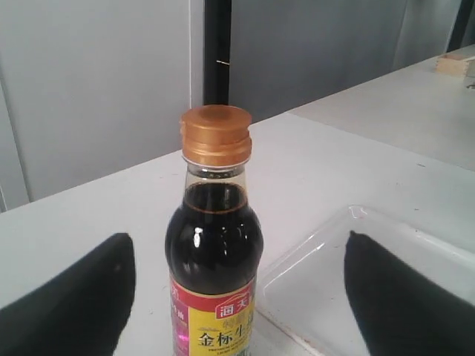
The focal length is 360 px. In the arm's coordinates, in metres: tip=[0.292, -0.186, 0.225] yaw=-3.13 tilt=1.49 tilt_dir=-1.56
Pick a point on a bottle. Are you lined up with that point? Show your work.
Bottle: at (216, 252)
Going straight down, the gripper lands: below the picture
Offset right in the picture ≈ -0.012 m
Offset up in the picture ≈ 0.080 m
Picture right, in the arm's axes = (cos(yaw), sin(yaw)) = (cos(-3.13), sin(-3.13)) = (-1.000, -0.012)
Picture up, in the arm's axes = (-sin(yaw), cos(yaw)) = (0.012, -1.000)
Move = offset right × picture right + offset up × picture up = -0.012 × (-1.000, -0.012) + 0.080 × (0.012, -1.000) = (0.013, -0.080) m
Target = tip + move = (0.292, -0.186) + (0.013, -0.080) = (0.305, -0.266) m
Length of the move = √(0.013² + (-0.080)²) = 0.081 m
Lined up (within 0.02 m)? 0.081 ≥ 0.02, so no
